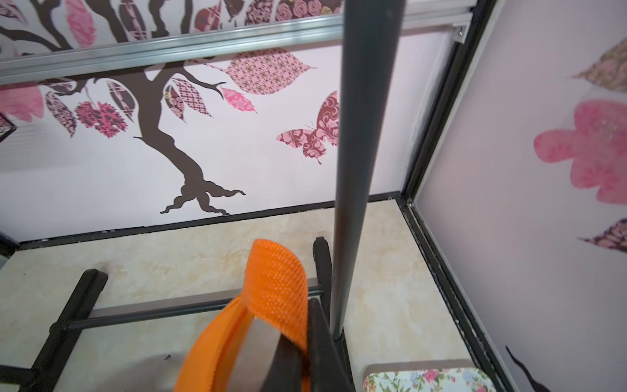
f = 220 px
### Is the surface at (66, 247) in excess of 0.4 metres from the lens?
Yes.

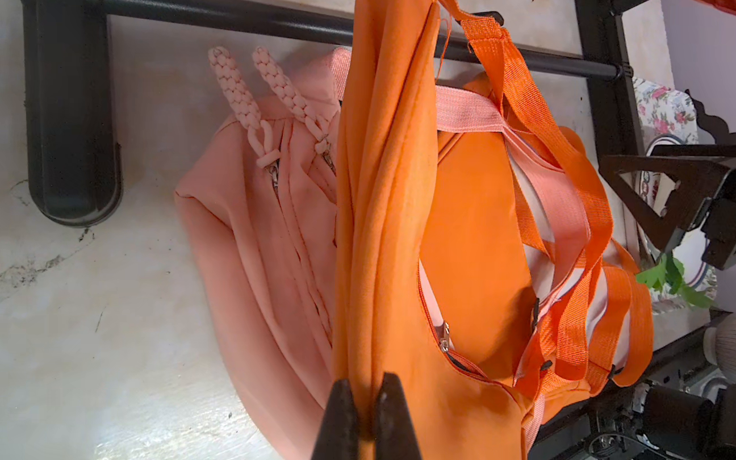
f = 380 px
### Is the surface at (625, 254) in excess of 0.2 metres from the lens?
Yes.

